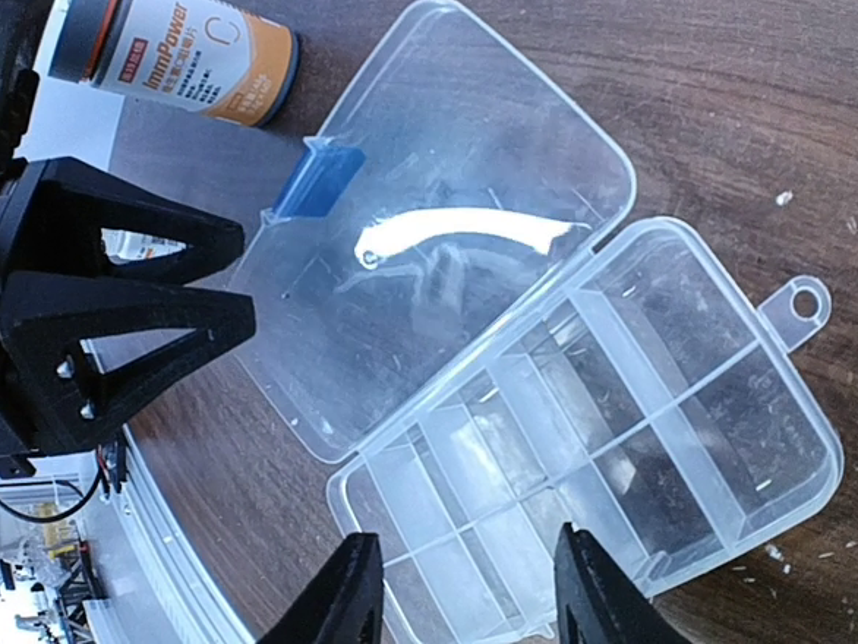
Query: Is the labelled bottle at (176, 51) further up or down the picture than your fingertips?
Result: up
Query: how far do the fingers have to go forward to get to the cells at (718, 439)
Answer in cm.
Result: 0.9 centimeters
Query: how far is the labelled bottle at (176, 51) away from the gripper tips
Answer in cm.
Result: 19.9 centimeters
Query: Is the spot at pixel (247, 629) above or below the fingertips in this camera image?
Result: below
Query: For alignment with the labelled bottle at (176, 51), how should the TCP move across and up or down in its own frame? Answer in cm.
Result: 11.5 centimeters left, 10.9 centimeters up
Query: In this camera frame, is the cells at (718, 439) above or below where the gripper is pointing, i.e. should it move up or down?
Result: up
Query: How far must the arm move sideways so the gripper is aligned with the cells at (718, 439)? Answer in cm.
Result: 5.3 centimeters right
